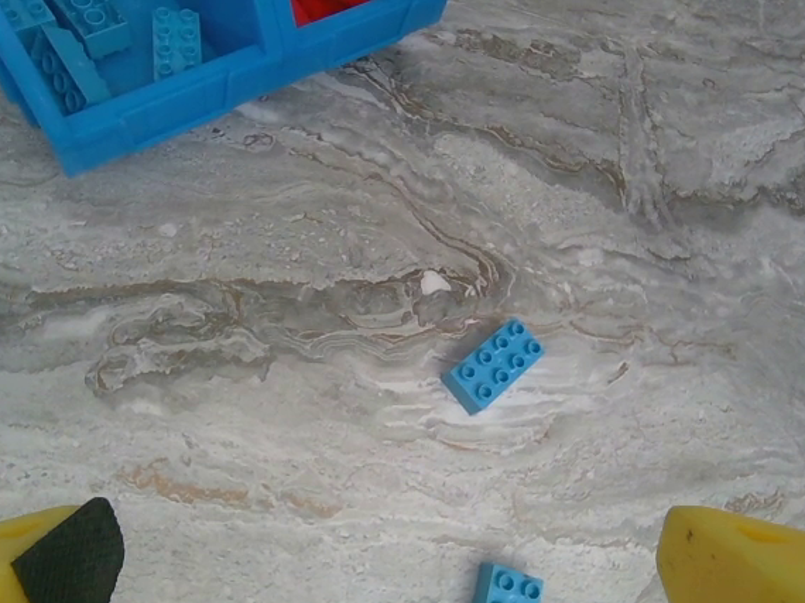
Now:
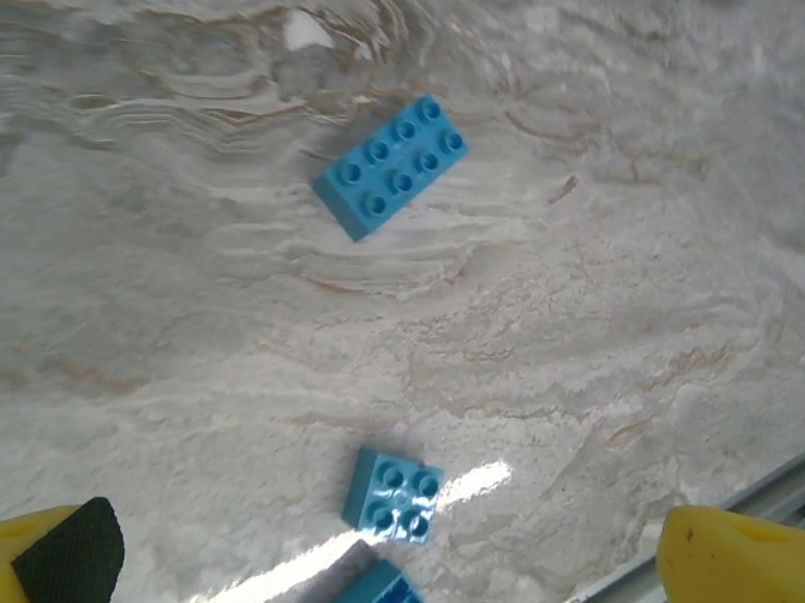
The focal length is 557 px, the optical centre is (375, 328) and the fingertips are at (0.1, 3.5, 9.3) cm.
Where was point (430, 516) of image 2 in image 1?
out of view
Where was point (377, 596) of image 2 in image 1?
out of view
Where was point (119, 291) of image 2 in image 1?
[324, 449]
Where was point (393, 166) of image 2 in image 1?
[495, 366]
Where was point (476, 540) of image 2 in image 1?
out of view
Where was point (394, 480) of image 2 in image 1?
[507, 585]
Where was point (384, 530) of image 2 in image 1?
out of view
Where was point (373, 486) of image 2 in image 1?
[492, 589]
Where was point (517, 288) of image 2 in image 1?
[589, 446]
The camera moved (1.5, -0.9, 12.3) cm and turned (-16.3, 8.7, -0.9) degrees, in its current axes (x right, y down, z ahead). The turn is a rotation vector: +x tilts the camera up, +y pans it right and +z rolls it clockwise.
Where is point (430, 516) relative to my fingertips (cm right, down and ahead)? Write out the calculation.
Match in image 1: out of view, so can't triangulate
Depth ~ 22.4 cm
Right of the camera = (x - centre x) * depth / focal length = (430 - 375) * 22.4 / 557 = 2.2 cm
Down from the camera = (y - centre y) * depth / focal length = (516 - 328) * 22.4 / 557 = 7.6 cm
From the fingertips = (right, down, depth) - fingertips = (2.2, 7.6, 22.4) - (0.1, 3.5, 9.3) = (2.1, 4.1, 13.1) cm
Between the fingers? no
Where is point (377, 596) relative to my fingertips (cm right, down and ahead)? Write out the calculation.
Match in image 1: out of view, so can't triangulate
Depth ~ 21.3 cm
Right of the camera ~ 0.1 cm
Down from the camera ~ 10.4 cm
From the fingertips = (right, down, depth) - fingertips = (0.1, 10.4, 21.3) - (0.1, 3.5, 9.3) = (0.0, 6.9, 12.0) cm
Between the fingers? no
